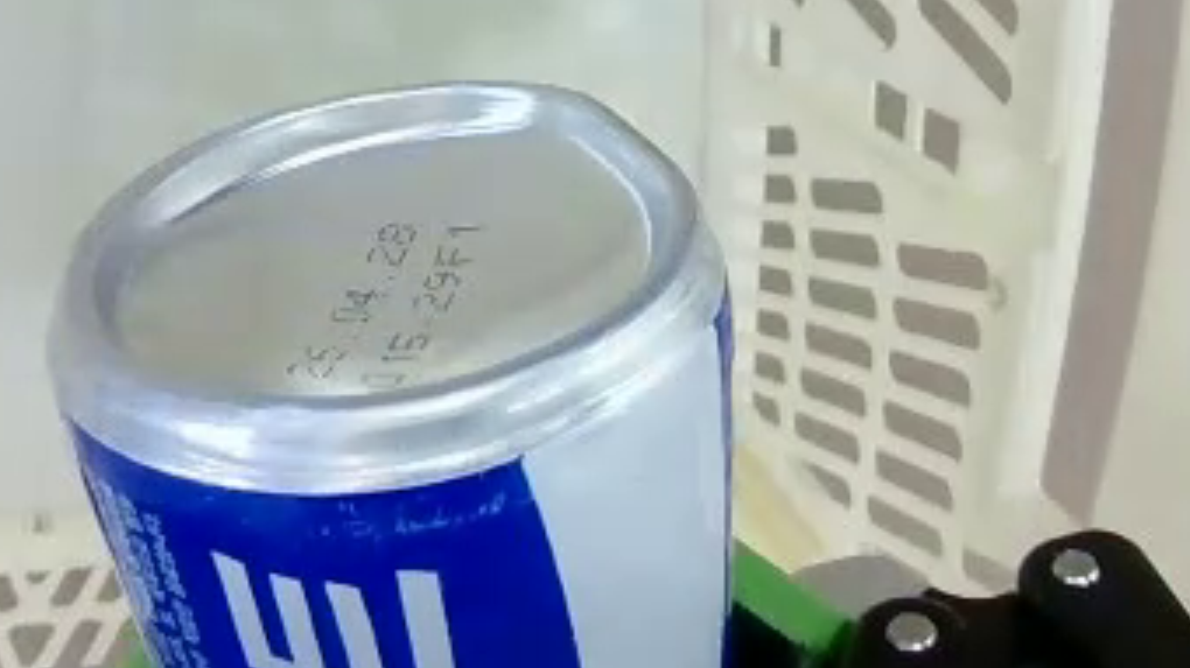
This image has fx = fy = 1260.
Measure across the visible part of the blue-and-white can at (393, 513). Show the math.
Actual size ≈ 4.8 cm
Edges: (102, 518), (725, 508)
Size in the image = √((725 − 102)² + (518 − 508)²) = 623 px
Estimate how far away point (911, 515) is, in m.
0.234
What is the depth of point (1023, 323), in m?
0.194
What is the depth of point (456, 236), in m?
0.097
